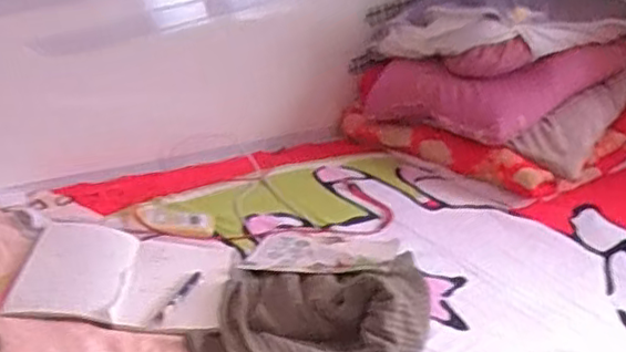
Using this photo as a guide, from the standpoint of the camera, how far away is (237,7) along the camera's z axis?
1342mm

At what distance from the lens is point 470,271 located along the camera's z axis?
3.426ft

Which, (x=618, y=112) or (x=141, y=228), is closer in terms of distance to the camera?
(x=141, y=228)

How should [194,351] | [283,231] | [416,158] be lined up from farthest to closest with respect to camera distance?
[416,158], [283,231], [194,351]

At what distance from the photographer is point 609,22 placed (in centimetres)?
158.3

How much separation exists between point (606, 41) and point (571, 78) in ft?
0.635

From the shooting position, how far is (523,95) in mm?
1390

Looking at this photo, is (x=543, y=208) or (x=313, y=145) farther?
(x=313, y=145)

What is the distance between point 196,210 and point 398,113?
19.99 inches

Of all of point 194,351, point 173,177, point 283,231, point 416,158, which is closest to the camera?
point 194,351

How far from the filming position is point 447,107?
137.0cm

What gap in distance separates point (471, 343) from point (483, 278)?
17.4cm

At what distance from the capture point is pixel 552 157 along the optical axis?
1.311 m

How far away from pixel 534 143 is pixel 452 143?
0.149 metres

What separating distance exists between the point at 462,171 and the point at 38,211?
2.517ft

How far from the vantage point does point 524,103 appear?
139.3 cm

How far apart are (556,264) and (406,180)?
33.7cm

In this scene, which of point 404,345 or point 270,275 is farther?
point 270,275

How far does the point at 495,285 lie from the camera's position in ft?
3.352

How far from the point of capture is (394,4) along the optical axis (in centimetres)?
153.1

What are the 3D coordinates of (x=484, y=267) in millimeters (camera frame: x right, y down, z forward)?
(259, 138, 1061)

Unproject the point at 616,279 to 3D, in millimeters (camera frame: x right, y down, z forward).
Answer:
(458, 157, 1075)

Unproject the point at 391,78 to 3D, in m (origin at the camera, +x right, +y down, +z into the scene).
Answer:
(0.158, -0.198, 1.408)
